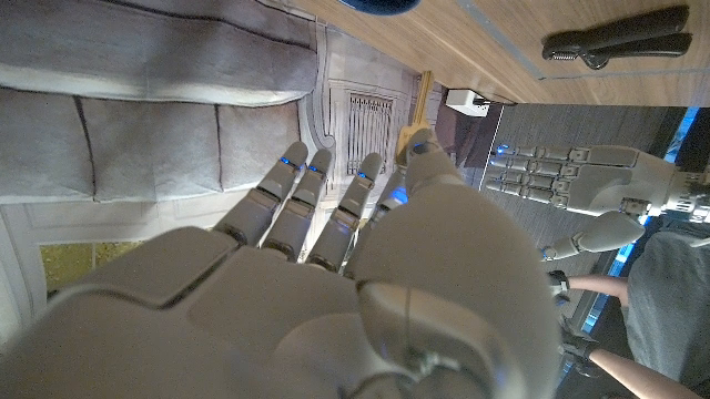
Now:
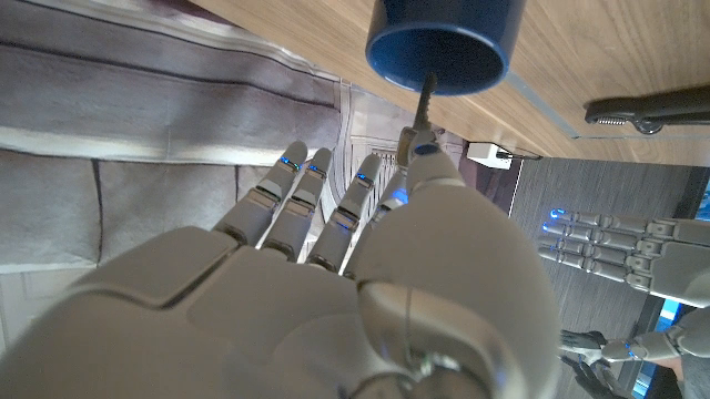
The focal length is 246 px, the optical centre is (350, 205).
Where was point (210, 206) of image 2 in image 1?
[194, 144]
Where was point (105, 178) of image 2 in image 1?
[89, 116]
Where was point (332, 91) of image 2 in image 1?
[307, 30]
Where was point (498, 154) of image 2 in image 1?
[475, 101]
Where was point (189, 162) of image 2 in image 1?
[169, 100]
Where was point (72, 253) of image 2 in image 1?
[68, 187]
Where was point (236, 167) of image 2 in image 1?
[216, 106]
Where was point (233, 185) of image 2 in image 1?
[214, 124]
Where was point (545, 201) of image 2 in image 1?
hidden
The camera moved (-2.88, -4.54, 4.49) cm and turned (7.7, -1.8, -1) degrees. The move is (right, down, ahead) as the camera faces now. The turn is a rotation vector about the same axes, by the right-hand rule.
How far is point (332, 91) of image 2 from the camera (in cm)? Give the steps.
Match in image 1: (307, 30)
Lens distortion: small, but non-square pixels can throw off triangulation
Depth ≈ 50.0 cm
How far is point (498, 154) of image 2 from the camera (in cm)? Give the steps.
Match in image 1: (475, 101)
Lens distortion: small, but non-square pixels can throw off triangulation
Depth ≈ 74.4 cm
